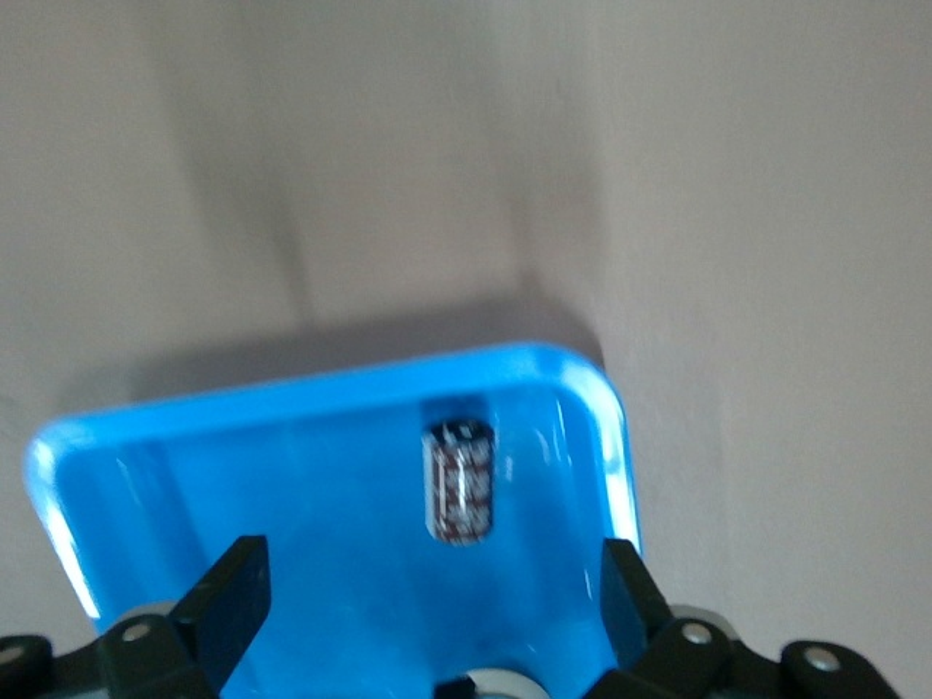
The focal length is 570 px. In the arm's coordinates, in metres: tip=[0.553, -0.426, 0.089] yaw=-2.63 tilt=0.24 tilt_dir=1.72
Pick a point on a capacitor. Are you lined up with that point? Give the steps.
Capacitor: pixel (459, 478)
Spot straight below the gripper: (458, 459)
Gap right in the picture: about 0.000 m
Gap up in the picture: about -0.008 m
Picture right, in the arm's axes = (cos(yaw), sin(yaw)) = (cos(-2.63), sin(-2.63)) = (-0.872, -0.490)
Picture up, in the arm's axes = (-sin(yaw), cos(yaw)) = (0.490, -0.872)
Move = gap right * picture right + gap up * picture up = 0.000 * (-0.872, -0.490) + (-0.008) * (0.490, -0.872) = (-0.004, 0.007) m
Target = tip + move = (0.553, -0.426) + (-0.004, 0.007) = (0.549, -0.419) m
Length of the move = sqrt((-0.004)^2 + 0.007^2) = 0.008 m
Lined up (within 0.02 m)? 0.008 < 0.02, so yes
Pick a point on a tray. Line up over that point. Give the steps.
Tray: pixel (219, 481)
Spot straight below the gripper: (458, 459)
Gap right in the picture: about -0.121 m
Gap up in the picture: about -0.030 m
Picture right, in the arm's axes = (cos(yaw), sin(yaw)) = (cos(-2.63), sin(-2.63)) = (-0.872, -0.490)
Picture up, in the arm's axes = (-sin(yaw), cos(yaw)) = (0.490, -0.872)
Move = gap right * picture right + gap up * picture up = -0.121 * (-0.872, -0.490) + (-0.030) * (0.490, -0.872) = (0.091, 0.085) m
Target = tip + move = (0.553, -0.426) + (0.091, 0.085) = (0.644, -0.341) m
Length of the move = sqrt(0.091^2 + 0.085^2) = 0.125 m
Lined up already (within 0.02 m)? 0.125 >= 0.02, so no
